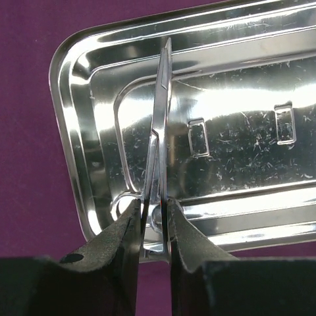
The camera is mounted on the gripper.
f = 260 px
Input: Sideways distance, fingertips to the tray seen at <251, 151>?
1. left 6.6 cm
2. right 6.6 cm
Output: 2. right 6.6 cm
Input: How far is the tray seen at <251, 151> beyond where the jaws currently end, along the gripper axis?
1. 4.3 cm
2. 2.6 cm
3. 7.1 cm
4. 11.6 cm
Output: 1. 4.3 cm
